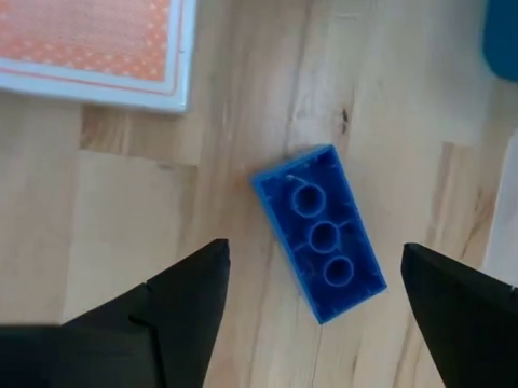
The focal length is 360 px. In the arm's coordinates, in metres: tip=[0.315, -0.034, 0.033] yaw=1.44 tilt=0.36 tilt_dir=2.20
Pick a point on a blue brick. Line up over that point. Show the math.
Blue brick: pixel (318, 234)
Where the gripper would land: (295, 236)
Gap right in the image ≈ 0.010 m
Gap up in the image ≈ 0.000 m
Image right, in the arm's axes = (cos(yaw), sin(yaw)) = (cos(1.44), sin(1.44)) = (0.130, 0.991)
Image up, in the arm's axes = (-sin(yaw), cos(yaw)) = (-0.991, 0.130)
Move = gap right × image right + gap up × image up = 0.010 × (0.130, 0.991) + 0.000 × (-0.991, 0.130) = (0.001, 0.010) m
Target = tip + move = (0.315, -0.034) + (0.001, 0.010) = (0.316, -0.024) m
Length of the move = √(0.001² + 0.010²) = 0.010 m
Lined up already (within 0.02 m)? 0.010 < 0.02, so yes
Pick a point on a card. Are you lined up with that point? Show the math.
Card: pixel (75, 49)
Where the gripper would land: (295, 236)
Gap right in the image ≈ -0.072 m
Gap up in the image ≈ 0.063 m
Image right, in the arm's axes = (cos(yaw), sin(yaw)) = (cos(1.44), sin(1.44)) = (0.130, 0.991)
Image up, in the arm's axes = (-sin(yaw), cos(yaw)) = (-0.991, 0.130)
Move = gap right × image right + gap up × image up = -0.072 × (0.130, 0.991) + 0.063 × (-0.991, 0.130) = (-0.072, -0.063) m
Target = tip + move = (0.315, -0.034) + (-0.072, -0.063) = (0.243, -0.097) m
Length of the move = √((-0.072)² + (-0.063)²) = 0.096 m
Lined up (within 0.02 m)? 0.096 ≥ 0.02, so no
